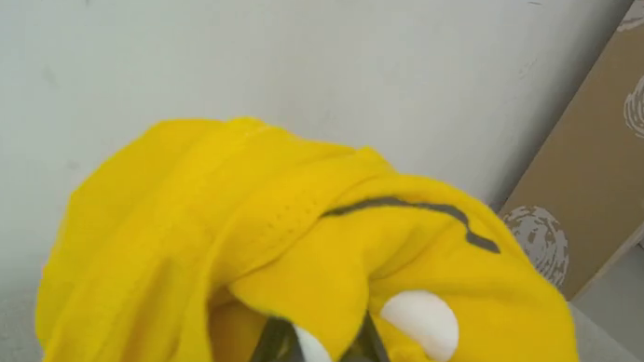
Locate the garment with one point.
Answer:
(266, 243)

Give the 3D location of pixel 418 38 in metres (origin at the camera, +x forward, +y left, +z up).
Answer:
(0.609, -0.125, 0.183)

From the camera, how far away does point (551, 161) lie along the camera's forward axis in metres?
0.934

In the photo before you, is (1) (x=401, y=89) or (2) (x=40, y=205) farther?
(1) (x=401, y=89)

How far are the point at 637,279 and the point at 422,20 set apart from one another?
106.2 centimetres

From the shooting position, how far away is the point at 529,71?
820 millimetres

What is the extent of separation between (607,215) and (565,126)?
19.3 cm

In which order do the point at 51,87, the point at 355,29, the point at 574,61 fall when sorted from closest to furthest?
the point at 51,87 → the point at 355,29 → the point at 574,61

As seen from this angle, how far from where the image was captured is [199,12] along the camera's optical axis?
431 millimetres

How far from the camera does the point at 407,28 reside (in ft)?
1.933

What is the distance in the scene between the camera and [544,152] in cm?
94.0

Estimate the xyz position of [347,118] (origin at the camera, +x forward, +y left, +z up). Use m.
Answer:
(0.627, -0.034, 0.082)

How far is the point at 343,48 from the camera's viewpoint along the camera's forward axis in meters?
0.548

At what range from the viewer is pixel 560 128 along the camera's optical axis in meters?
0.908

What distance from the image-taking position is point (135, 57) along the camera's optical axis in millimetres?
422

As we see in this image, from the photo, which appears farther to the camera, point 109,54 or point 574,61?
point 574,61

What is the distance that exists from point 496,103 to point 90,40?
0.662 m

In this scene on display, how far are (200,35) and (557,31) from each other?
24.88 inches
